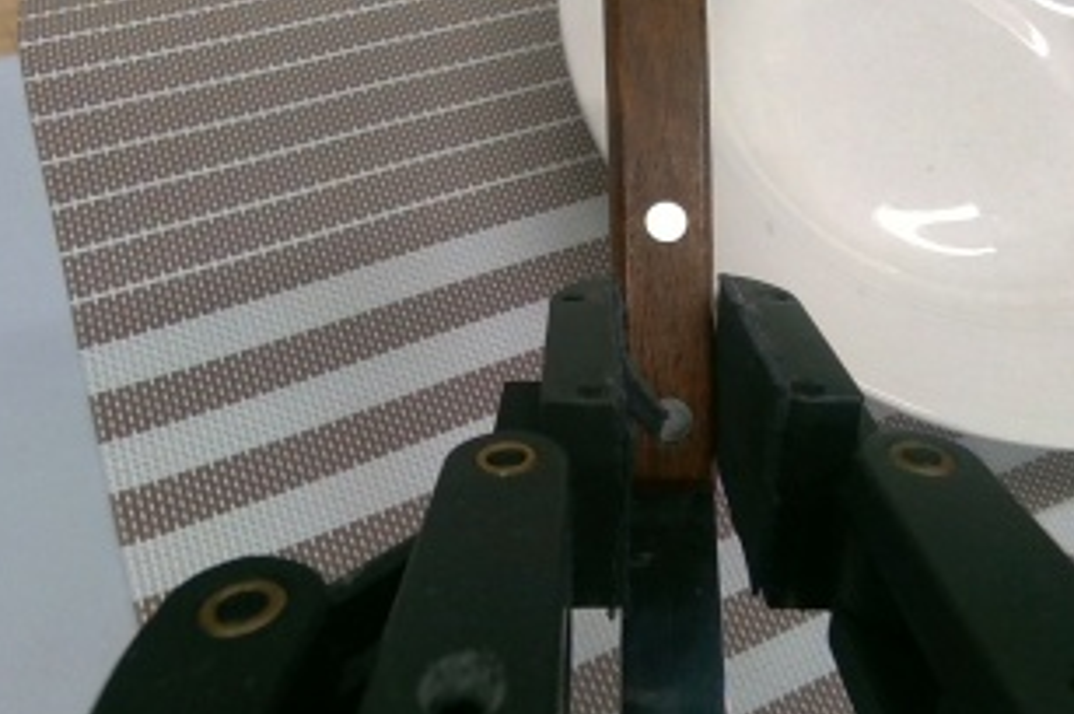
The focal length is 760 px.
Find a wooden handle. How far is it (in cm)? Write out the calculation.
Position in the image: (676, 85)
Endpoints: (612, 200), (707, 197)
Span in pixels = √((707 − 612)² + (200 − 197)²) = 95 px
Actual span ≈ 1.3 cm
Depth = focal length × actual span / span in pixels = 760 × 1.3 / 95 = 10.4 cm
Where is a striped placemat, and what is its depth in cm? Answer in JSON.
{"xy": [320, 159], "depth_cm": 19.3}
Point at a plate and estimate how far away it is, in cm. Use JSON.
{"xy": [1019, 92], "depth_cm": 21.9}
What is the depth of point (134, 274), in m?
0.176
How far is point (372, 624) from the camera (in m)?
0.065
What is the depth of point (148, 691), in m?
0.050
